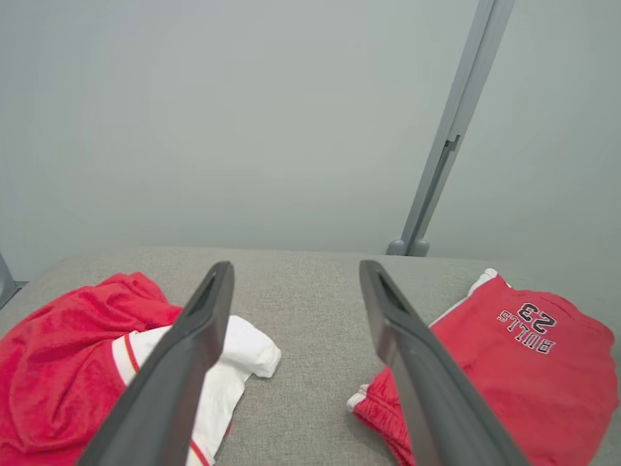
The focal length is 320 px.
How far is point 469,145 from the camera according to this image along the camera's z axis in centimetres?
68.7

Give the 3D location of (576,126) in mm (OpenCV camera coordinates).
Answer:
(581, -233, 682)

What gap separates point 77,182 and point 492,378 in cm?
74.6

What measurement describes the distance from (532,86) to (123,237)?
3.017ft

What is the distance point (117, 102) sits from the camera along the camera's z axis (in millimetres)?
548

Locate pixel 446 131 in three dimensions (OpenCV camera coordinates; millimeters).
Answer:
(279, -210, 656)

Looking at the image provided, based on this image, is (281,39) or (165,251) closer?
(165,251)

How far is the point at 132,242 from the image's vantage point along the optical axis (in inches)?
27.62

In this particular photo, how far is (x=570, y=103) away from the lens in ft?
2.141

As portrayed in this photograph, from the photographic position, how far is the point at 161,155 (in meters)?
0.609

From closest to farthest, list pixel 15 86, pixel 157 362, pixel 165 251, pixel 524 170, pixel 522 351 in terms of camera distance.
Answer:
pixel 157 362
pixel 522 351
pixel 165 251
pixel 15 86
pixel 524 170

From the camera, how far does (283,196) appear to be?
689mm

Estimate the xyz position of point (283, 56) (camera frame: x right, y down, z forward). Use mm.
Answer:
(-47, -307, 543)

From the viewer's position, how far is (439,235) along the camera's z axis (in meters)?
0.813

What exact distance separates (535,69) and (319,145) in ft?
1.480

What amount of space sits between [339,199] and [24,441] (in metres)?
0.614

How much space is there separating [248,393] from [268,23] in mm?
541

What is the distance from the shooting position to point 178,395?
6.4 cm

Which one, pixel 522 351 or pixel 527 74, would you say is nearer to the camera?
pixel 522 351

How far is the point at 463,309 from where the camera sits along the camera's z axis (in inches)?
13.30

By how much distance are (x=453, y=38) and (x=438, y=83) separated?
7.7cm

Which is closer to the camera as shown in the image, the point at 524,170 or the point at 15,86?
the point at 15,86

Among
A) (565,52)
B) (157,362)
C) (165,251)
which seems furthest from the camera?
(565,52)
